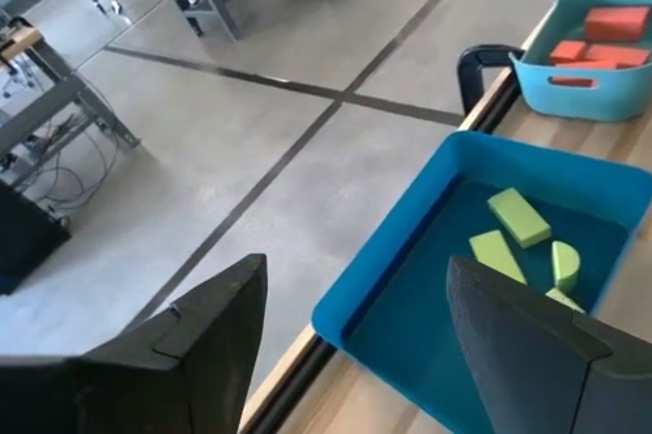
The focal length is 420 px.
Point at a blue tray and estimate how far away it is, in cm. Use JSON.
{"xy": [380, 315], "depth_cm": 41.4}
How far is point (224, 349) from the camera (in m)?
0.073
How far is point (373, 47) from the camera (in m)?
2.558
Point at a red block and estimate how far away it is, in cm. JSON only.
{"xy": [569, 50], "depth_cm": 50.8}
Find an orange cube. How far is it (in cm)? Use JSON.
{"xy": [616, 24], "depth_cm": 50.4}
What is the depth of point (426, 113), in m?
1.986
